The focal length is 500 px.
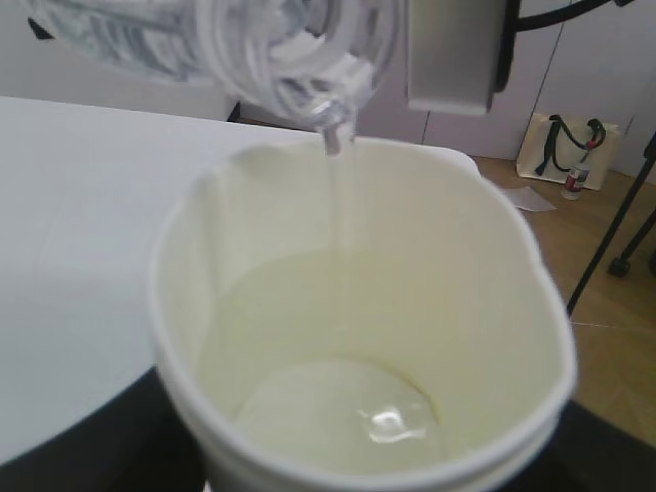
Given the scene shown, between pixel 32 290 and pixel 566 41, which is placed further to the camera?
pixel 566 41

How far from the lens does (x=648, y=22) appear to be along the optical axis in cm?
188.6

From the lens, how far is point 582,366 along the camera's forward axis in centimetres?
124.3

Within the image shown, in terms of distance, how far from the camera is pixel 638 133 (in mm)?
2147

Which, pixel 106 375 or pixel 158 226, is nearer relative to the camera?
pixel 106 375

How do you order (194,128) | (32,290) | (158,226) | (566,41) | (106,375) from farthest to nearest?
(566,41), (194,128), (158,226), (32,290), (106,375)

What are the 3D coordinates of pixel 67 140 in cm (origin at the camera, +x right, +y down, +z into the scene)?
(-22.4, -7.6, 43.6)

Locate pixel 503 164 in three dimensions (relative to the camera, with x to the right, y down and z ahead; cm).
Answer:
(76.7, -28.3, 221.2)

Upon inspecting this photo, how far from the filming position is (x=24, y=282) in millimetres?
291

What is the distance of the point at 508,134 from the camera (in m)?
2.16

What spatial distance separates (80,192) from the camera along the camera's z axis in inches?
14.69

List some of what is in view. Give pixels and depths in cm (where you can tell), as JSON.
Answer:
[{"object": "black stand leg", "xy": [615, 231]}, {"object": "bag", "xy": [568, 153], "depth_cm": 209.9}, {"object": "cup", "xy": [533, 267]}]

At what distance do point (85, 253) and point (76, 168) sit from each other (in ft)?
0.37

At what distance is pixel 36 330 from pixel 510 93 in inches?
81.95

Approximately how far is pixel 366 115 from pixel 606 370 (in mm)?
1283

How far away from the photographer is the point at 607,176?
2198 millimetres

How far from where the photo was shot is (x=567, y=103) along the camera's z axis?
2075 mm

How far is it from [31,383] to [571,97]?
2228mm
